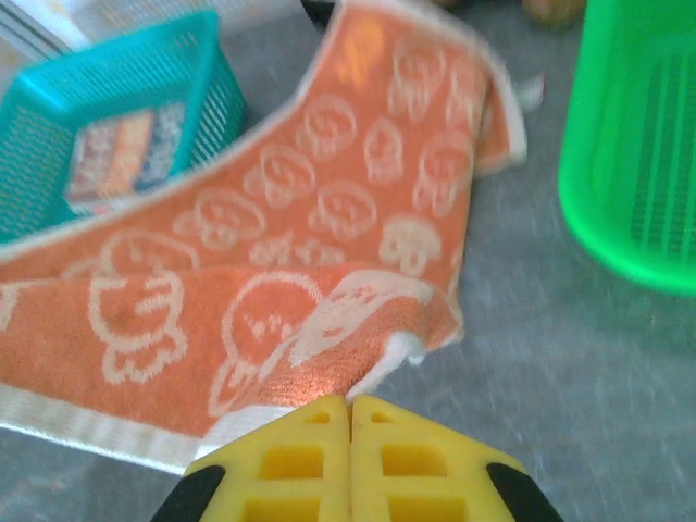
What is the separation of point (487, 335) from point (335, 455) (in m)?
0.276

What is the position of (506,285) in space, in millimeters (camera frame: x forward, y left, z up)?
(327, -118, -22)

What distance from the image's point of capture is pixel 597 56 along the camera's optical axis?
10.08 inches

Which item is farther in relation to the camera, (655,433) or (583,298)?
(583,298)

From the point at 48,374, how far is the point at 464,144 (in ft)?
1.016

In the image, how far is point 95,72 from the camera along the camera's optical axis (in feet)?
1.720

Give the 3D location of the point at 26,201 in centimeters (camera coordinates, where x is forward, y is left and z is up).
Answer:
(55.0, 42.6, 7.3)

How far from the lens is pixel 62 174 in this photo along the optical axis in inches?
23.12

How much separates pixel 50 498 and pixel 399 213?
46.1 cm

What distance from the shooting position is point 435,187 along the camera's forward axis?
1.121 ft

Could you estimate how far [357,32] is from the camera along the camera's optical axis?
372mm

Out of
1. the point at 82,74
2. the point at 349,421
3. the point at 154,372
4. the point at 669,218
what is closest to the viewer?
the point at 349,421

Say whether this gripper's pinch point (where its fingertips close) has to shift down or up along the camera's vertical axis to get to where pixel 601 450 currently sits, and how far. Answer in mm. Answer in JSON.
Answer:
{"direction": "down", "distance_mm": 89}

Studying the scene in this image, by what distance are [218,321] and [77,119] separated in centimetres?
58.4

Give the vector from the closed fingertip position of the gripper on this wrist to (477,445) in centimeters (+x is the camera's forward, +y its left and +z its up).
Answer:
(-2.4, -2.0, 0.4)

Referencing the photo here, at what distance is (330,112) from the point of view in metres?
0.360

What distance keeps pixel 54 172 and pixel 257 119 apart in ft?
1.026

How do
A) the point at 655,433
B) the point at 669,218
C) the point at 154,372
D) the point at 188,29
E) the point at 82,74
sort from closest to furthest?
1. the point at 154,372
2. the point at 655,433
3. the point at 669,218
4. the point at 188,29
5. the point at 82,74

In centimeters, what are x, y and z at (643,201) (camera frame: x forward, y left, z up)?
(30.3, -20.9, 4.0)

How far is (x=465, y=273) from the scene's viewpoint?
0.342 meters

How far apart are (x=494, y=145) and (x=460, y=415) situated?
0.728 feet

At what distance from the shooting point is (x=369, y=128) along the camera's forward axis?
0.358 m

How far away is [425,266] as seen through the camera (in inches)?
12.49

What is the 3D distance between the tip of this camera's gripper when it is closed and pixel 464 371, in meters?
0.246

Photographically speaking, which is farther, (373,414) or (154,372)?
(154,372)

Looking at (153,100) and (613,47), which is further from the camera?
(153,100)

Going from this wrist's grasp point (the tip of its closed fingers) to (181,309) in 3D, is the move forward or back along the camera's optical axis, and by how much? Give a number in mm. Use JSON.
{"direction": "forward", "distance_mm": 82}
